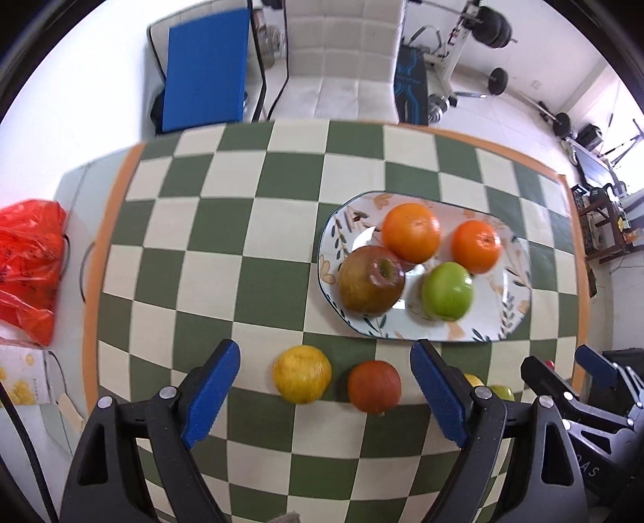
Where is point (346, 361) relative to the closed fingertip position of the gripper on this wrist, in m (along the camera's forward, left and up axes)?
(0.125, -0.025, -0.061)

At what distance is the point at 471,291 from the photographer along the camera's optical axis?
0.703 ft

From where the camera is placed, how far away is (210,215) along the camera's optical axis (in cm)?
28.7

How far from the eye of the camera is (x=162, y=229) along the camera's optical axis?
28.4cm

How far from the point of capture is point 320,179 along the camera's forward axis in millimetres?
296

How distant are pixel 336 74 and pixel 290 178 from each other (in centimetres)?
75.5

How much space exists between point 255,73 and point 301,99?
0.794 feet

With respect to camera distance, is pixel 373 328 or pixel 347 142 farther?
pixel 347 142

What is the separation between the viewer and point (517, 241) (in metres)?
0.25

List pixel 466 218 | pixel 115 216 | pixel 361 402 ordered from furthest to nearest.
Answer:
pixel 115 216 > pixel 466 218 > pixel 361 402

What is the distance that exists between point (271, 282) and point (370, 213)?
13.6 cm

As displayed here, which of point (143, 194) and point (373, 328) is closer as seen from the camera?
point (373, 328)

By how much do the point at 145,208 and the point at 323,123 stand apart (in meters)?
0.30

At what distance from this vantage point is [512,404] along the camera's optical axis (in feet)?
0.21

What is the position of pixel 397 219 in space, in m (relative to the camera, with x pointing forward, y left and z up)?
(0.229, -0.072, 0.052)

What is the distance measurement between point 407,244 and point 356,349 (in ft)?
0.40

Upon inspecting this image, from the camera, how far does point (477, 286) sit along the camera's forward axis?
0.26 metres

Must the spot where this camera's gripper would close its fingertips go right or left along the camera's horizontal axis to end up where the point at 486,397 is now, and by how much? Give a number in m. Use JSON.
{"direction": "right", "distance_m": 0.060}

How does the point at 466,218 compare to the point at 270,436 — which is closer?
the point at 270,436

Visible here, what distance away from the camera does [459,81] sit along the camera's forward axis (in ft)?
4.38

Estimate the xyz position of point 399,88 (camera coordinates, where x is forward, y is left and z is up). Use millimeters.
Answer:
(1052, -423, 1037)

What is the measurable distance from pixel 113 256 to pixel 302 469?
39.9 cm

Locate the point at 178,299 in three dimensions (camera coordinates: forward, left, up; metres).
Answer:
(0.267, 0.180, -0.032)

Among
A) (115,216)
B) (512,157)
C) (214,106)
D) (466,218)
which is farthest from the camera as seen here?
(214,106)

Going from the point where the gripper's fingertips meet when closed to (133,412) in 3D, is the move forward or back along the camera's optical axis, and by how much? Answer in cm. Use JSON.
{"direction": "back", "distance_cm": 7.1}

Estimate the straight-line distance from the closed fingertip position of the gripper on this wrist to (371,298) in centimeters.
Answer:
8.6

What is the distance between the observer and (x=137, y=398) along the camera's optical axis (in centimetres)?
23.8
